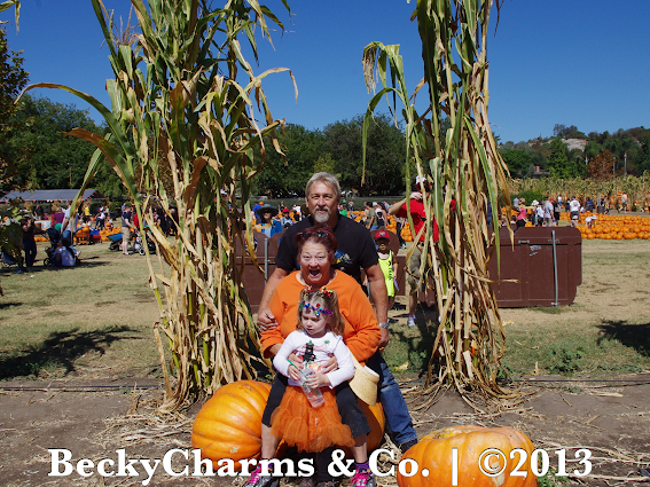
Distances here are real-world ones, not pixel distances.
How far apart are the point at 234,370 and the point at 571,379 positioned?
2.74 metres

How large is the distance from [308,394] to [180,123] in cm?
209

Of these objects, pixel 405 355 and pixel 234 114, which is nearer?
pixel 234 114

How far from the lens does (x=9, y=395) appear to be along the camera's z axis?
4.38 metres

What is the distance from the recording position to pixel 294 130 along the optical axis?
247 feet

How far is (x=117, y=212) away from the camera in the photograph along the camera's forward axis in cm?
4316

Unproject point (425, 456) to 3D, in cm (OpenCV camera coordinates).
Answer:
(50, 106, 263)

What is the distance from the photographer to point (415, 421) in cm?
371

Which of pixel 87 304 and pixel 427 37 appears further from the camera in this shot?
pixel 87 304

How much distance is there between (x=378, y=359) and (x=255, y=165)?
216 cm

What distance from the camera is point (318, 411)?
267 centimetres

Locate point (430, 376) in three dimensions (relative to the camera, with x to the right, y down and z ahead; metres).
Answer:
(0.81, 1.02, 4.06)

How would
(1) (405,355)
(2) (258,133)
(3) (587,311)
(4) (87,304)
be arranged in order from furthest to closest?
1. (4) (87,304)
2. (3) (587,311)
3. (1) (405,355)
4. (2) (258,133)

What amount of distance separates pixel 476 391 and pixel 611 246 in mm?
14174

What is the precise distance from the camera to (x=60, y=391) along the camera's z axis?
14.6ft

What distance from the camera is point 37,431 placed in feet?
12.1

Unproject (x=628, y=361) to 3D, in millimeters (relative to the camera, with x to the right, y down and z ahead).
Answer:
(2841, 1104, 4961)

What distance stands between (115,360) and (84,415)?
5.33 ft

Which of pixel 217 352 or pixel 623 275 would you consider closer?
pixel 217 352

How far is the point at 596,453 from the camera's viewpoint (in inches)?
125

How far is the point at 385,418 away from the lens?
3.53 meters

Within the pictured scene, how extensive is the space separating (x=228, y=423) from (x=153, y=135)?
207cm

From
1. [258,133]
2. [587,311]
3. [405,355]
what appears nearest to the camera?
[258,133]
